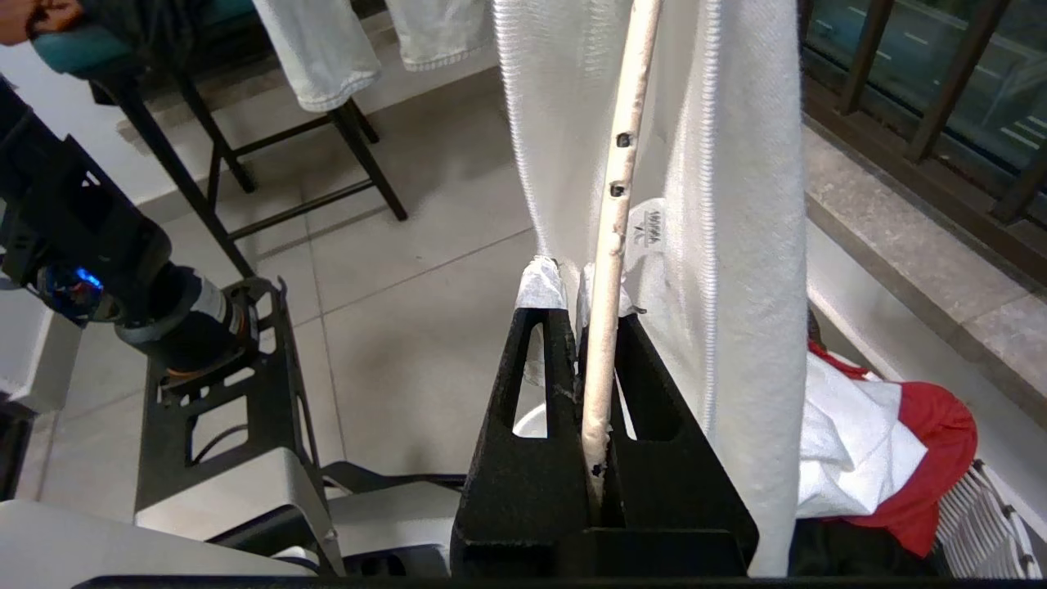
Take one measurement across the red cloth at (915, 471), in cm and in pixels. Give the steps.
True span ≈ 13.3 cm
Opposite edges: (890, 531), (949, 393)
Span in pixels = √((949 − 890)² + (531 − 393)²) = 150 px
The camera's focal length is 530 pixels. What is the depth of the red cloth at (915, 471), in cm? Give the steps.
Distance = focal length × true span / span in pixels = 530 × 13.3 / 150 = 47.0 cm
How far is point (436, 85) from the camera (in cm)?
159.8
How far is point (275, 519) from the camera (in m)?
0.416
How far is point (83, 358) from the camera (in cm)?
134.6
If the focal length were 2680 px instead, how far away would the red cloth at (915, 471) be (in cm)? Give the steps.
Distance = focal length × true span / span in pixels = 2680 × 13.3 / 150 = 237.6 cm
